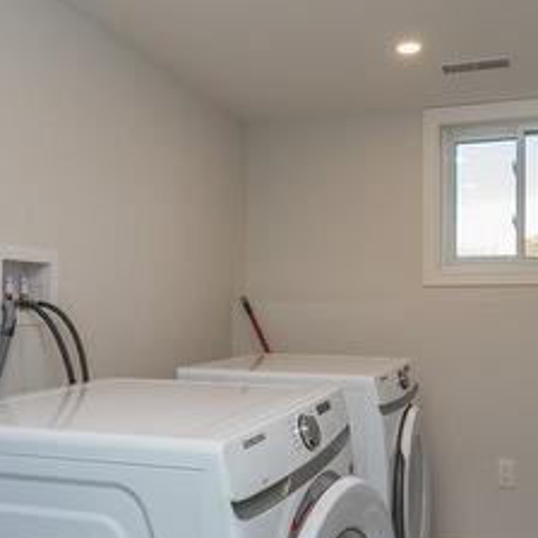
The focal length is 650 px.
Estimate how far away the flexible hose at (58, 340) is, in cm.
186.2
